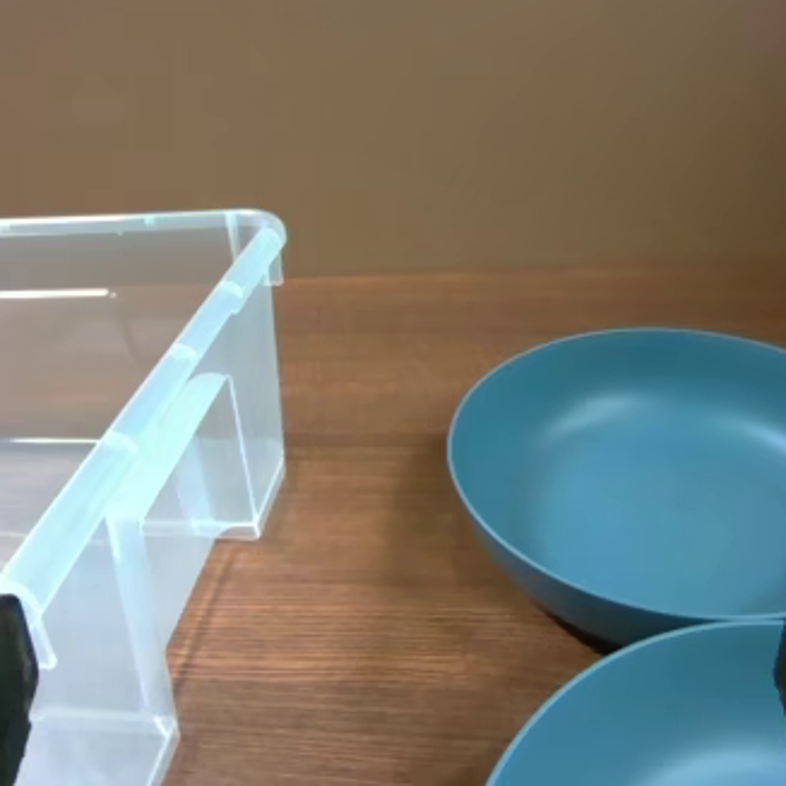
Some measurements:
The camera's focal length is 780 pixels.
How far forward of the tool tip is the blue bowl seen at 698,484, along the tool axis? about 24.9 centimetres
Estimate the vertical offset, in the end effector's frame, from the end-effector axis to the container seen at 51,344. down: 9.8 centimetres
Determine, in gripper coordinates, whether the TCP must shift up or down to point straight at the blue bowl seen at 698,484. down
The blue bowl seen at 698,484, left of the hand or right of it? right
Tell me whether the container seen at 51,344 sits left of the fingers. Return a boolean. true
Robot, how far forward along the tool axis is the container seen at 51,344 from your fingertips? about 30.6 centimetres
